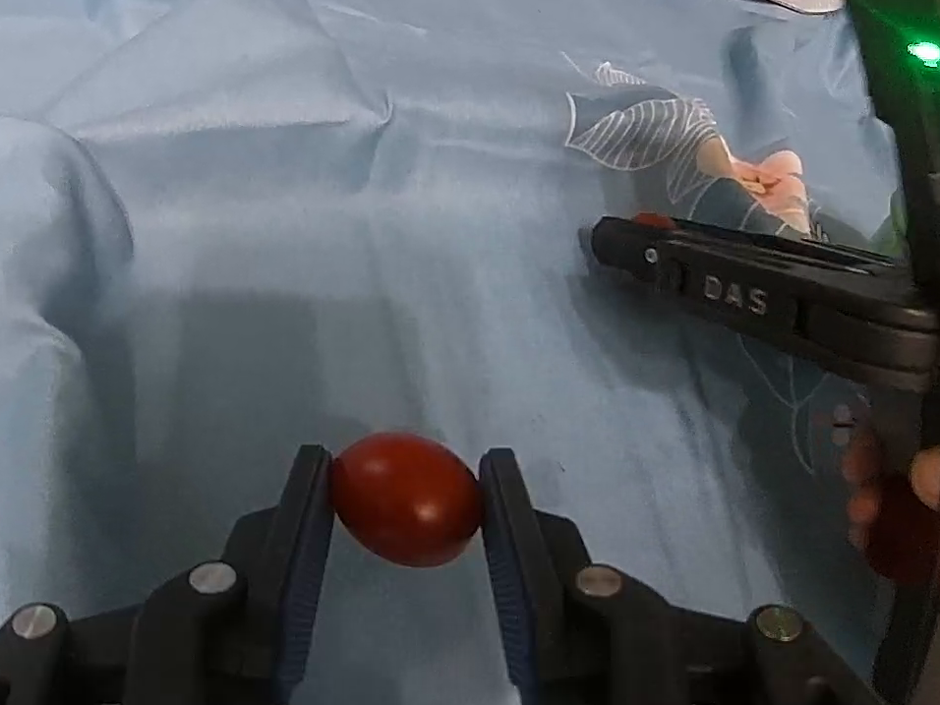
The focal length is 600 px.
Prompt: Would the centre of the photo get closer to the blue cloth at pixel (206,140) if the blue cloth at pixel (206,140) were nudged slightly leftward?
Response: no

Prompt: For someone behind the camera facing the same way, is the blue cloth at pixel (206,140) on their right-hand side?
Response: no

